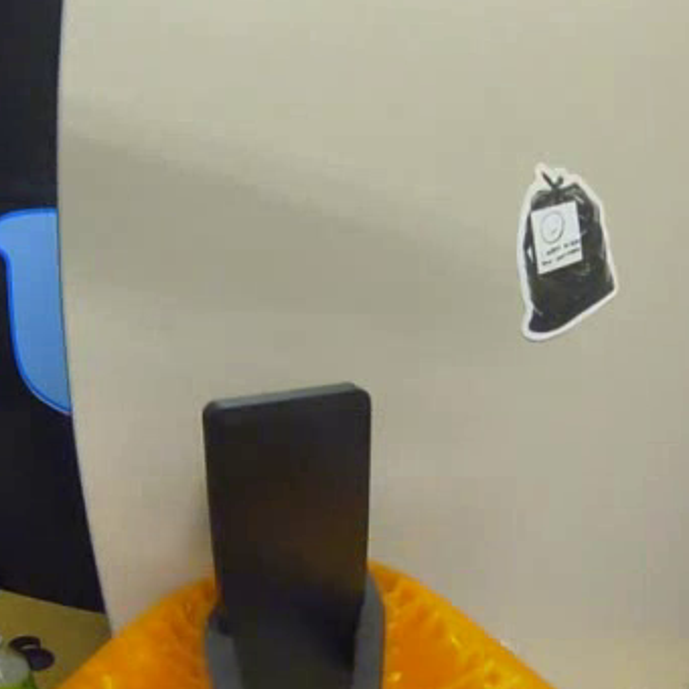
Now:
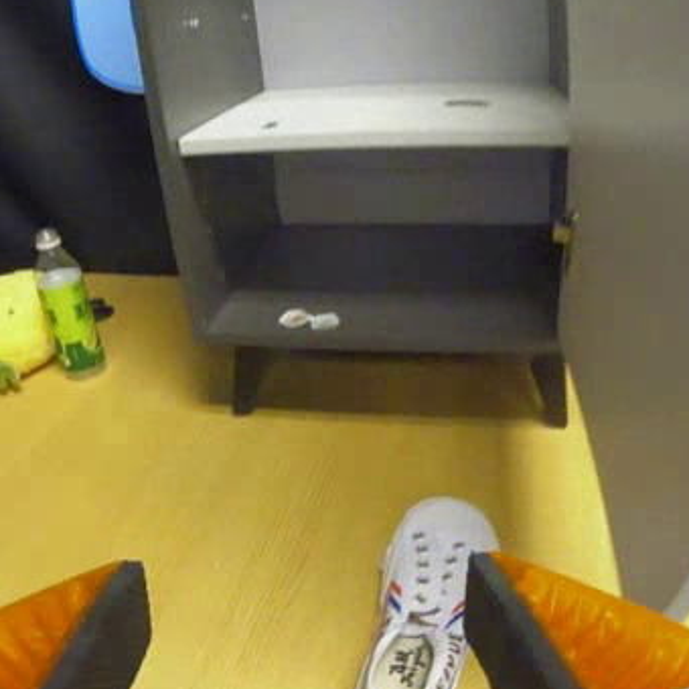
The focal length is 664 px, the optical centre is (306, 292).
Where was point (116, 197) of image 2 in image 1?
[39, 522]
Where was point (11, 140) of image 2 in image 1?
out of view
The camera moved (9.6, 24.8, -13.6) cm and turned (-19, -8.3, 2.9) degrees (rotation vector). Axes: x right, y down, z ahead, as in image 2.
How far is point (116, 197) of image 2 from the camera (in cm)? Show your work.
Same point in image 1: (39, 522)
Lens distortion: too large to triangulate
Depth ≈ 101.0 cm
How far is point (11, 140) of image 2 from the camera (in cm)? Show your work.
Same point in image 1: out of view, so can't triangulate
Depth ≈ 97.3 cm
